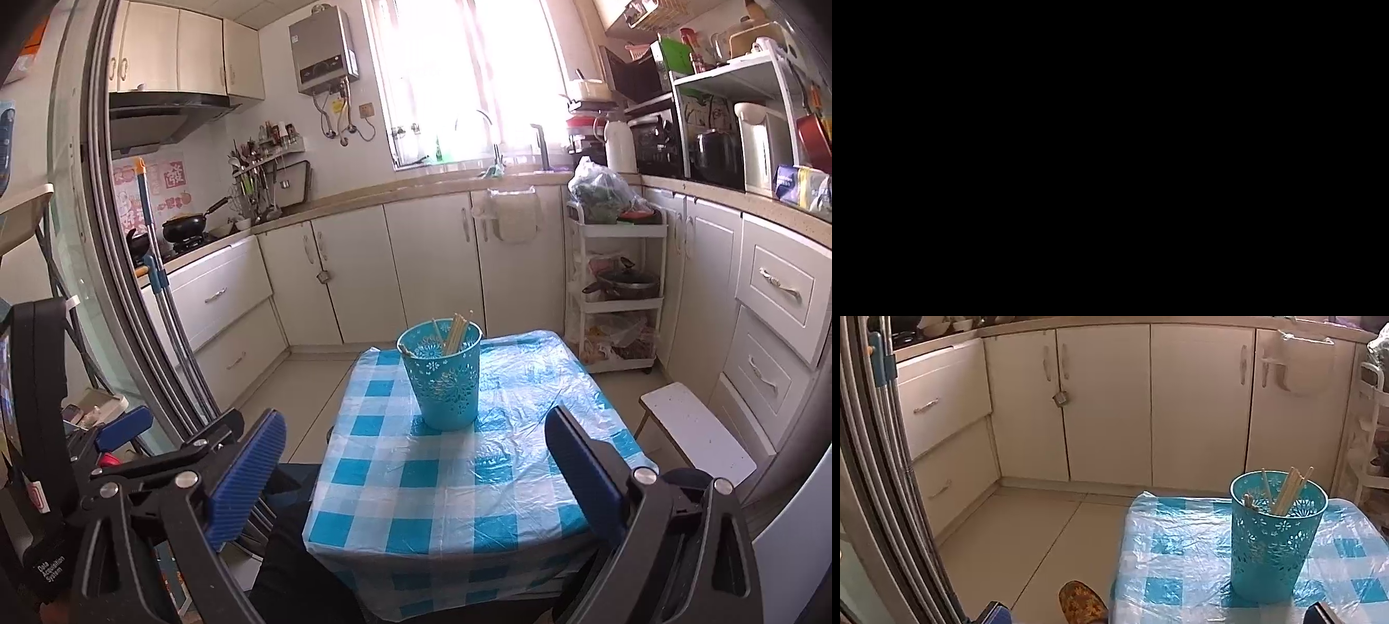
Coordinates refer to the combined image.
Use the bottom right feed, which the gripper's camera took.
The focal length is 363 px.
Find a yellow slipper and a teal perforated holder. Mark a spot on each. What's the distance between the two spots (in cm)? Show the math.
Yellow slipper: at (1083, 604), depth ≈ 93.3 cm
Teal perforated holder: at (1270, 539), depth ≈ 43.2 cm
Offset across the image ≈ 40.3 cm
Depth offset = 93.3 − 43.2 = 50.1 cm
Distance = √(offset across the image² + depth offset²) = √(40.3² + 50.1²) = 64.3 cm
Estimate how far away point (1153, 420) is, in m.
1.360
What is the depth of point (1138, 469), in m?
1.490
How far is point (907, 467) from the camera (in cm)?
49.6
